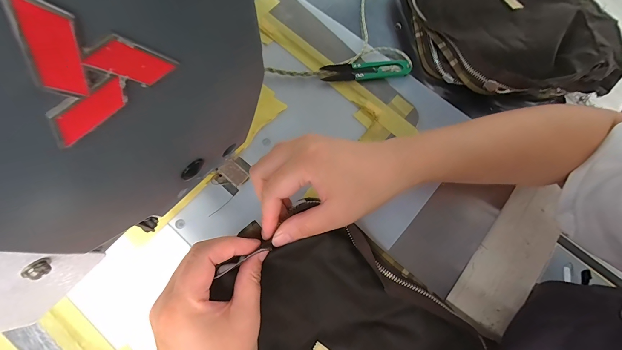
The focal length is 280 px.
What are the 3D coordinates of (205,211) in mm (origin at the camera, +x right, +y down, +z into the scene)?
(-103, 35, 267)

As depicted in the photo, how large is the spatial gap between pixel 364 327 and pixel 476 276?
13.2 centimetres

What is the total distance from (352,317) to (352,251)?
2.26 inches

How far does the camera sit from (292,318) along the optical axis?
9.29 inches

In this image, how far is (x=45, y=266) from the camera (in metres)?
0.106

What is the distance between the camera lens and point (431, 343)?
237 mm

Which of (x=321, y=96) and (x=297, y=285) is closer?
(x=297, y=285)

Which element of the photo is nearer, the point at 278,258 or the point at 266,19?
the point at 278,258

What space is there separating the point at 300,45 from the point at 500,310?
1.176 ft

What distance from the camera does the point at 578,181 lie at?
0.789ft

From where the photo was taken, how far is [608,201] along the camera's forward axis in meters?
0.220

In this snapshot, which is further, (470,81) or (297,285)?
(470,81)

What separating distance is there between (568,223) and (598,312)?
0.380 ft

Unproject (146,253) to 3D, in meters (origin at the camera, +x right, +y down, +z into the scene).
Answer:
(-0.151, 0.072, 0.254)

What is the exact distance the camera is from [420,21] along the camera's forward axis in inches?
13.81

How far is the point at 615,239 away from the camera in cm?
22.8

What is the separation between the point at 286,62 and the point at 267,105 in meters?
0.064

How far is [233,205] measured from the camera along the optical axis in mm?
273

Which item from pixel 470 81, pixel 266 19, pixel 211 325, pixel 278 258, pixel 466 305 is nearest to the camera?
pixel 211 325

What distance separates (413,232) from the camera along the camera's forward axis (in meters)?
0.416

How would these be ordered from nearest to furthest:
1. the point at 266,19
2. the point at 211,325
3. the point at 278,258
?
the point at 211,325 < the point at 278,258 < the point at 266,19

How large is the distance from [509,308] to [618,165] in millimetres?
158

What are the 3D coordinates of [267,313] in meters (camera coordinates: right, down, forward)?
(-0.036, 0.115, 0.230)
